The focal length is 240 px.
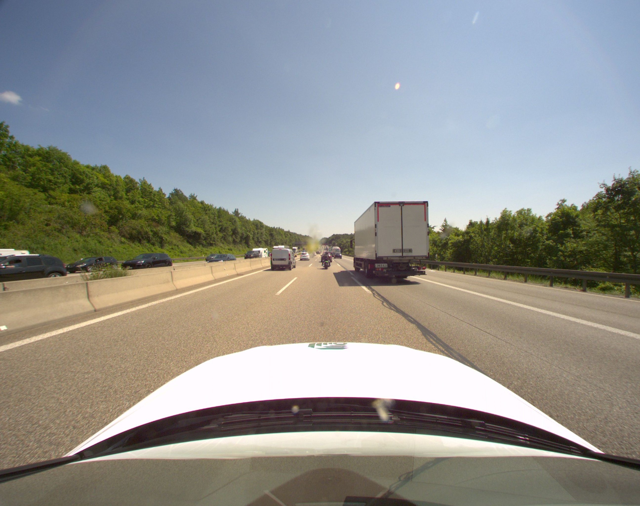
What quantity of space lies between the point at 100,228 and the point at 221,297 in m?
40.1

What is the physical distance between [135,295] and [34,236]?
34.6 meters

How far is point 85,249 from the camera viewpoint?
108 ft

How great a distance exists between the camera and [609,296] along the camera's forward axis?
766 centimetres

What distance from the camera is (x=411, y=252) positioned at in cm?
1104

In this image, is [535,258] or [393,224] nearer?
[393,224]

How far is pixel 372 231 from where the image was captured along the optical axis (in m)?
12.0

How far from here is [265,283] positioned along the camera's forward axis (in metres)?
11.9

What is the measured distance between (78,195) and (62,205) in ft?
8.81

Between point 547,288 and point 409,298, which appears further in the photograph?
point 547,288

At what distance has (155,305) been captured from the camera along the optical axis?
23.1 ft

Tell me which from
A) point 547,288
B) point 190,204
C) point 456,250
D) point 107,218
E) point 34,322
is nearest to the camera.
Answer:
point 34,322

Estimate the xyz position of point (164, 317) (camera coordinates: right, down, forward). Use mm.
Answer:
(-3844, 1563, 5759)

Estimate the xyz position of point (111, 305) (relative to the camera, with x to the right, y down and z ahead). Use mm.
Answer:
(-6144, 1545, 6926)

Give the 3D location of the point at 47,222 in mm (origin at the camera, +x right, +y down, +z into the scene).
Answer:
(-34114, -3564, 29434)

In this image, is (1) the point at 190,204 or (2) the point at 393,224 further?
(1) the point at 190,204

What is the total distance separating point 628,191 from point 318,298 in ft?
59.3

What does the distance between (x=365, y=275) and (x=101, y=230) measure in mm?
44291

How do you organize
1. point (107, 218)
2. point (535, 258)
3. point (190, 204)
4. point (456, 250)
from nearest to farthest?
point (535, 258) < point (456, 250) < point (107, 218) < point (190, 204)

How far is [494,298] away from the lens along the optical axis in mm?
7449

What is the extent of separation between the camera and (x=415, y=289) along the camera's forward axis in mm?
9372

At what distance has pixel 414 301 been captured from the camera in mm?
7212

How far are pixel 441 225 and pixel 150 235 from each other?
53701 mm
